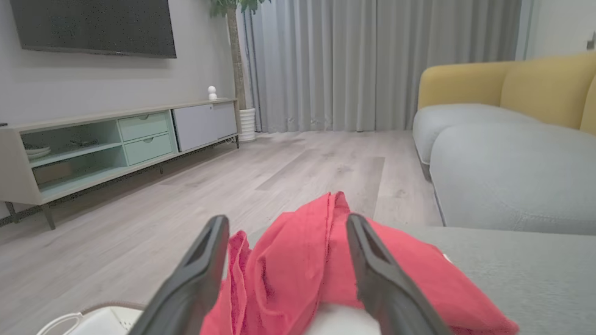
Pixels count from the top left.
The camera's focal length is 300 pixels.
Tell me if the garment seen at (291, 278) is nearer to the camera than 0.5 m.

yes

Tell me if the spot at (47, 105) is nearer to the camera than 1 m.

no

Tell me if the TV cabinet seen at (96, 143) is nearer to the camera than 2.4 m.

yes

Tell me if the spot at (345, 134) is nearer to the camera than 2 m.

no

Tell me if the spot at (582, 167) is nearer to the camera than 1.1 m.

yes

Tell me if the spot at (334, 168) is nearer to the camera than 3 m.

yes

